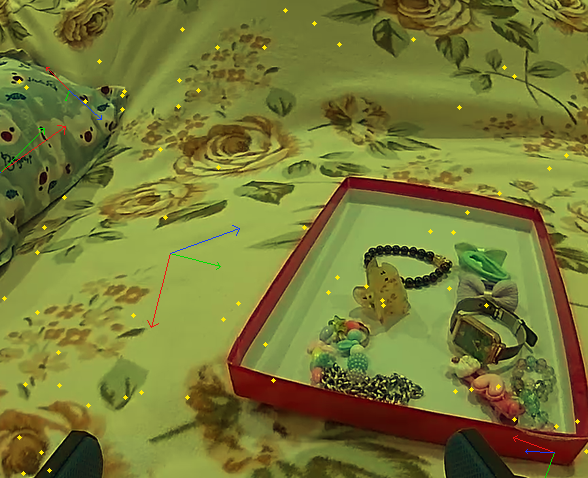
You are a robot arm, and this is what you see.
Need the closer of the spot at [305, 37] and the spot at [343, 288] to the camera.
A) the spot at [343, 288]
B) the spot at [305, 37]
A) the spot at [343, 288]
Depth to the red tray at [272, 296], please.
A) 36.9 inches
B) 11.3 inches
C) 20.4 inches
B) 11.3 inches
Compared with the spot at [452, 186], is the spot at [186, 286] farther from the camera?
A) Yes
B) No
B) No
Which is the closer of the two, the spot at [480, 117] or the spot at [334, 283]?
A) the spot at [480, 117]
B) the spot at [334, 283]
B) the spot at [334, 283]
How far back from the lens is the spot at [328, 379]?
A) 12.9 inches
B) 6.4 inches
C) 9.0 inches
C) 9.0 inches
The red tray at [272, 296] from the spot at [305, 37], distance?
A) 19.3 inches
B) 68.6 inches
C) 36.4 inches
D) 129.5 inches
A) 19.3 inches
